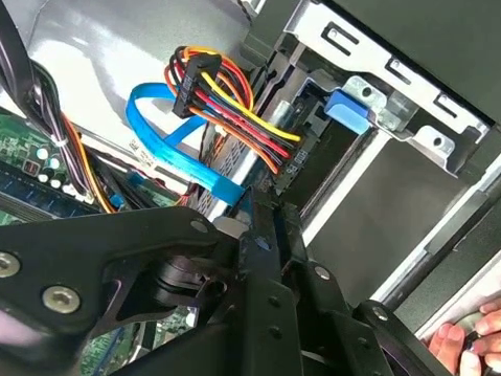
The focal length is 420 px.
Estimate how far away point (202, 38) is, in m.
0.28
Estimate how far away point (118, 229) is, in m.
0.10
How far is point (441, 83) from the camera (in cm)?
13.6
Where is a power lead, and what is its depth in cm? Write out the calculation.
Location: (209, 64)
Opposite edges: (179, 115), (209, 54)
Span in the image = √((209 - 179)² + (115 - 54)²) = 68 px
True span ≈ 2.5 cm
Distance = focal length × true span / span in the image = 420 × 2.5 / 68 = 15.4 cm
